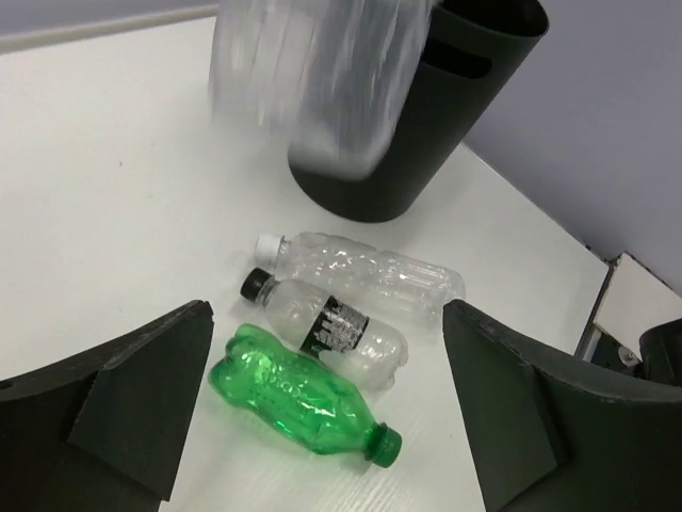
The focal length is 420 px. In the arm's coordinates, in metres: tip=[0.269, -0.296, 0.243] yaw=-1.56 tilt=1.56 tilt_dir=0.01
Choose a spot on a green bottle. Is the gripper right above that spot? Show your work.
Green bottle: pixel (304, 400)
Spot straight below the gripper: (241, 457)
Gap right in the picture ≈ 0.036 m
Gap up in the picture ≈ 0.035 m
Picture right, in the arm's axes = (cos(yaw), sin(yaw)) = (cos(-1.56), sin(-1.56)) = (0.011, -1.000)
Picture up, in the arm's axes = (-sin(yaw), cos(yaw)) = (1.000, 0.011)
Move = gap right * picture right + gap up * picture up = 0.036 * (0.011, -1.000) + 0.035 * (1.000, 0.011) = (0.035, -0.036) m
New position = tip + move = (0.269, -0.296) + (0.035, -0.036) = (0.304, -0.332) m
Length of the move = sqrt(0.035^2 + (-0.036)^2) = 0.050 m
Lined up (within 0.02 m)? 0.050 >= 0.02, so no
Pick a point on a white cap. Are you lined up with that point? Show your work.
White cap: pixel (266, 251)
Spot straight below the gripper: (241, 457)
Gap right in the picture ≈ -0.007 m (measured in the arm's xy plane; from this camera angle, the point appears right of the landing spot)
Gap up in the picture ≈ 0.170 m
Picture right, in the arm's axes = (cos(yaw), sin(yaw)) = (cos(-1.56), sin(-1.56)) = (0.011, -1.000)
Picture up, in the arm's axes = (-sin(yaw), cos(yaw)) = (1.000, 0.011)
Move = gap right * picture right + gap up * picture up = -0.007 * (0.011, -1.000) + 0.170 * (1.000, 0.011) = (0.170, 0.009) m
New position = tip + move = (0.269, -0.296) + (0.170, 0.009) = (0.439, -0.287) m
Length of the move = sqrt(0.170^2 + 0.009^2) = 0.170 m
Lined up (within 0.02 m)? 0.170 >= 0.02, so no
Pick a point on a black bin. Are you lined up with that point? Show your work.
Black bin: pixel (482, 40)
Spot straight below the gripper: (241, 457)
Gap right in the picture ≈ 0.110 m
Gap up in the picture ≈ 0.245 m
Picture right, in the arm's axes = (cos(yaw), sin(yaw)) = (cos(-1.56), sin(-1.56)) = (0.011, -1.000)
Picture up, in the arm's axes = (-sin(yaw), cos(yaw)) = (1.000, 0.011)
Move = gap right * picture right + gap up * picture up = 0.110 * (0.011, -1.000) + 0.245 * (1.000, 0.011) = (0.246, -0.107) m
New position = tip + move = (0.269, -0.296) + (0.246, -0.107) = (0.515, -0.403) m
Length of the move = sqrt(0.246^2 + (-0.107)^2) = 0.268 m
Lined up (within 0.02 m)? 0.268 >= 0.02, so no
